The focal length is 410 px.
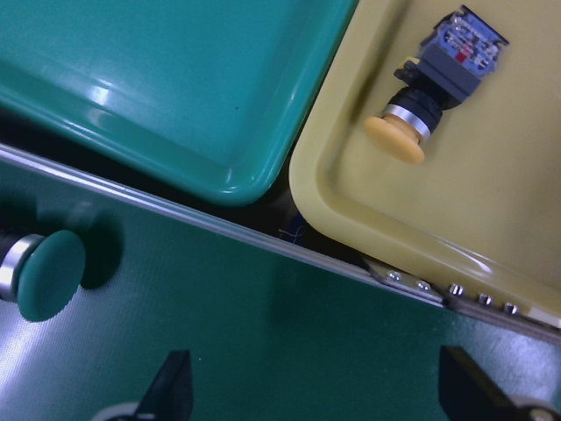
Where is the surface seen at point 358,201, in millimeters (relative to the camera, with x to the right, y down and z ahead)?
(46, -6, 247)

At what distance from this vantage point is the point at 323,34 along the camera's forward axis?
212mm

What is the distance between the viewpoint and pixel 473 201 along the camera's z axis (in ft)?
0.816

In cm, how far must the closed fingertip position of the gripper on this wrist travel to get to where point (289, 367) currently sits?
3.4

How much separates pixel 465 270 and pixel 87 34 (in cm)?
25.4

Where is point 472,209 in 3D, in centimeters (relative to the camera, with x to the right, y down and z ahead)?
(11.7, -0.1, 24.9)

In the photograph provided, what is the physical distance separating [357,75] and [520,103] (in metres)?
0.106

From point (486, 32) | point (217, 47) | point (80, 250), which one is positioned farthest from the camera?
point (217, 47)

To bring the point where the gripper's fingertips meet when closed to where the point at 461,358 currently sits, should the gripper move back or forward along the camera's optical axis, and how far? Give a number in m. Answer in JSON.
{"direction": "back", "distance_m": 0.028}

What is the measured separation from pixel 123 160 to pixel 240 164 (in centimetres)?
6.5

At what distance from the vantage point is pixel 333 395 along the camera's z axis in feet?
0.628

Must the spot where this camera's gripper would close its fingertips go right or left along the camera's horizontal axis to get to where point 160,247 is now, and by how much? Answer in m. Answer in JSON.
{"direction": "left", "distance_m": 0.066}

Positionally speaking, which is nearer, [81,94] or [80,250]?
[80,250]

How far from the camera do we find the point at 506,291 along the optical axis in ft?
0.746

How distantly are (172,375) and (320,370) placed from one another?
0.281ft

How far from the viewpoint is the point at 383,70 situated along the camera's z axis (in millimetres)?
239

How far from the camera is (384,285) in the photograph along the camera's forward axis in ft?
0.609

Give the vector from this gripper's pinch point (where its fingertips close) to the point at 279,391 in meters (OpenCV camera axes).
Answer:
(-0.013, 0.027, 0.031)

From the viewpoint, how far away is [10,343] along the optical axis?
18.7cm

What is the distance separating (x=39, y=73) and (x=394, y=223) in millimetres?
228

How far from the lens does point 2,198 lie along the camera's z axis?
7.02 inches

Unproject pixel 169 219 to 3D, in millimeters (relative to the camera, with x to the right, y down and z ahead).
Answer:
(-50, 4, 180)

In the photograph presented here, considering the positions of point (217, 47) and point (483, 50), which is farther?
point (217, 47)

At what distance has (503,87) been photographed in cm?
24.1

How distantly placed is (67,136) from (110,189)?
0.065 metres

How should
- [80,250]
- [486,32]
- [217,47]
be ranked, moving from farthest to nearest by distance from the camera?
[217,47]
[486,32]
[80,250]
